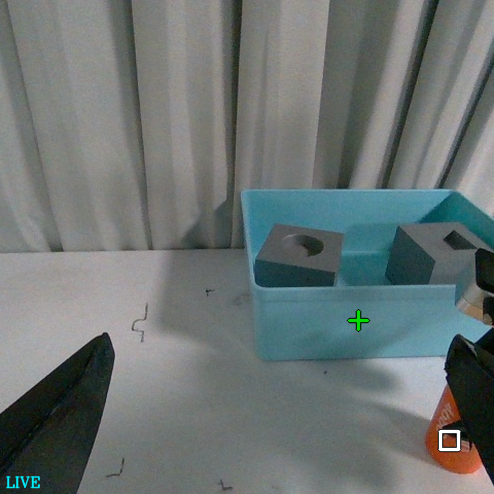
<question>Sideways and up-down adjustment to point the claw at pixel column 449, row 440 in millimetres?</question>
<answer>right 162 and down 222</answer>
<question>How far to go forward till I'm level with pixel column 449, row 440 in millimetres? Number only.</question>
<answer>128</answer>
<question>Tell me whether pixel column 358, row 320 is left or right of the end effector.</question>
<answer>right</answer>
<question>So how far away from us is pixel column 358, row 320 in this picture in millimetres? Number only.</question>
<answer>404</answer>
